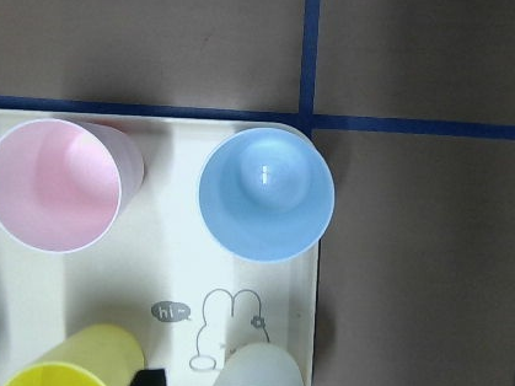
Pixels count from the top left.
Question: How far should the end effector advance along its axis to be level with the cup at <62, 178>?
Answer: 9 in.

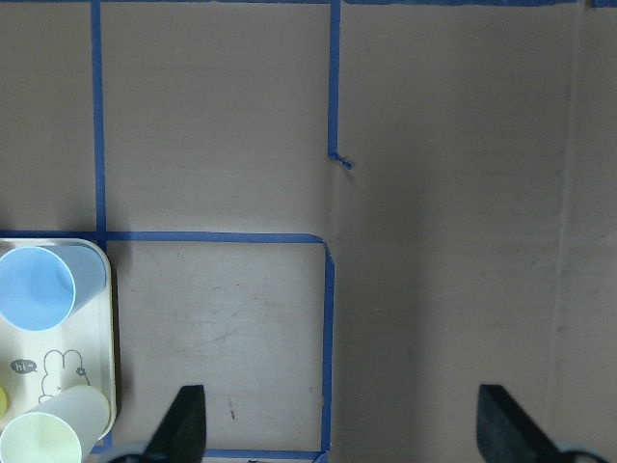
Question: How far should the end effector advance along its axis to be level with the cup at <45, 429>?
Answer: 11 in.

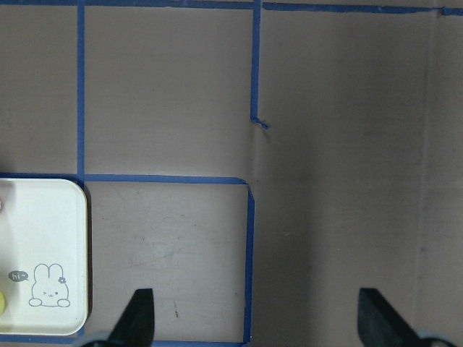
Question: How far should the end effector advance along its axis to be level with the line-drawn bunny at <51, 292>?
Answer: 12 in.

